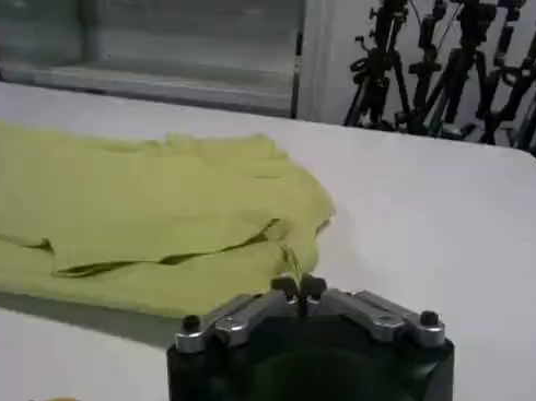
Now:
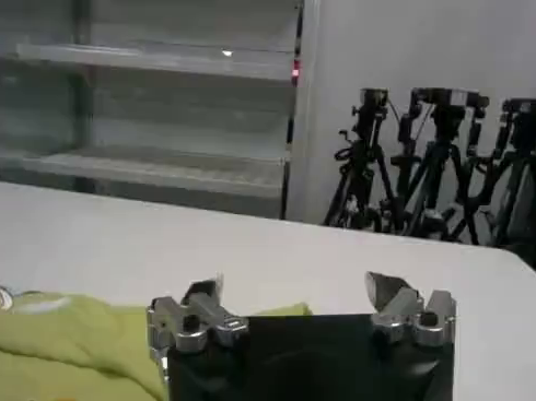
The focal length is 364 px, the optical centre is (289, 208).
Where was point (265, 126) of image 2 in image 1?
[277, 35]
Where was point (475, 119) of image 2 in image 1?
[507, 22]
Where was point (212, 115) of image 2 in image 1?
[221, 23]
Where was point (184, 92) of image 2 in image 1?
out of view
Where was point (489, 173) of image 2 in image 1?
[516, 85]
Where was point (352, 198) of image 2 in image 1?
[367, 111]
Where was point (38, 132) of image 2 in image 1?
[44, 43]
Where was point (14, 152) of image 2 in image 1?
[22, 63]
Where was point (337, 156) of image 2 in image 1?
[353, 68]
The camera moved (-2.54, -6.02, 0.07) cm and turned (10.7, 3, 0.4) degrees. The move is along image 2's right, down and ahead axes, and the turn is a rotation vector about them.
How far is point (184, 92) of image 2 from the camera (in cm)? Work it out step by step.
In image 1: out of view, so can't triangulate
Estimated depth ≈ 147.6 cm
